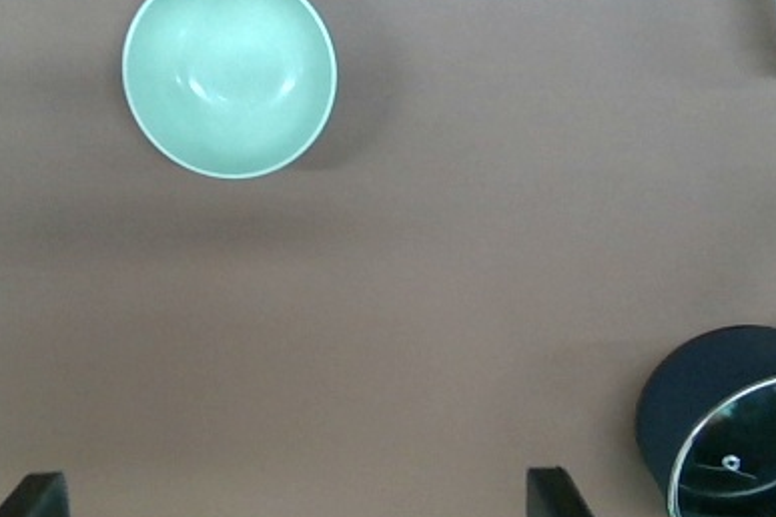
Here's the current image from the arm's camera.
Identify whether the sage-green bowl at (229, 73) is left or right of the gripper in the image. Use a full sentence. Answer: To line up with the sage-green bowl at (229, 73), the gripper must shift left.
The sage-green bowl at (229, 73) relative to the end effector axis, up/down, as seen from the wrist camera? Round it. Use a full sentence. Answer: Aligning the fingers with the sage-green bowl at (229, 73), as seen in the wrist camera, takes a vertical move of 10 centimeters up.
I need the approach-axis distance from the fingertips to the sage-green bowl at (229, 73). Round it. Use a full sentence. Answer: The remaining forward travel before the fingers are even with the sage-green bowl at (229, 73) is 38 centimeters.
